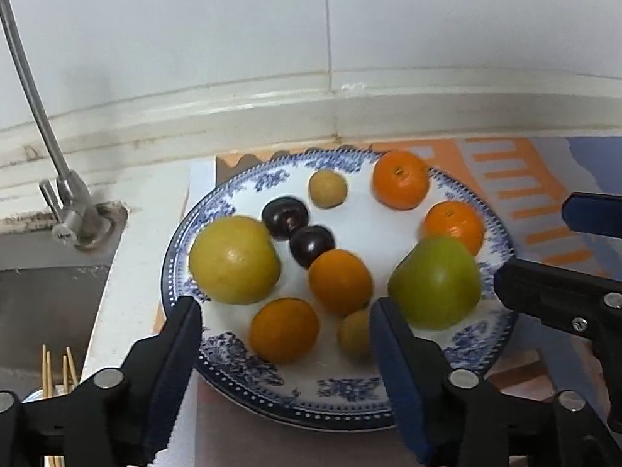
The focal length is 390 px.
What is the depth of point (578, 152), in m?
0.309
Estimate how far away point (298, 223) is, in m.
0.244
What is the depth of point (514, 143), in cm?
32.1
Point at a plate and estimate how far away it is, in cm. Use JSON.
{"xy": [334, 399], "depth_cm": 16.0}
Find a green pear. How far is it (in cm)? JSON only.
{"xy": [435, 281], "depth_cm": 16.4}
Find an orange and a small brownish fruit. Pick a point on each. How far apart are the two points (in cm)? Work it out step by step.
Orange: pixel (284, 328), depth ≈ 17.5 cm
Small brownish fruit: pixel (355, 333), depth ≈ 17.7 cm
Offset across the image ≈ 3.4 cm
Depth offset = 17.7 − 17.5 = 0.2 cm
Straight-line distance = √(offset across the image² + depth offset²) = √(3.4² + 0.2²) = 3.4 cm
